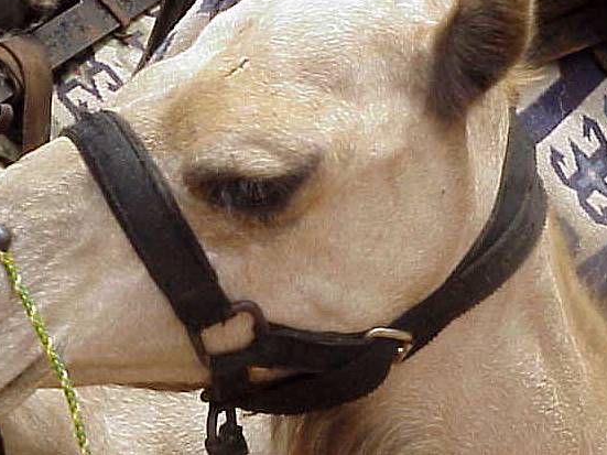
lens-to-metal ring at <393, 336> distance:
1.70 meters
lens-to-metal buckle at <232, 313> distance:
1.65 meters
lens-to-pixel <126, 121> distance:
1.64 meters
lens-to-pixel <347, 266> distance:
1.67 meters
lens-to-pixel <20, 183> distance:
1.63 meters
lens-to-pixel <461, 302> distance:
1.73 meters
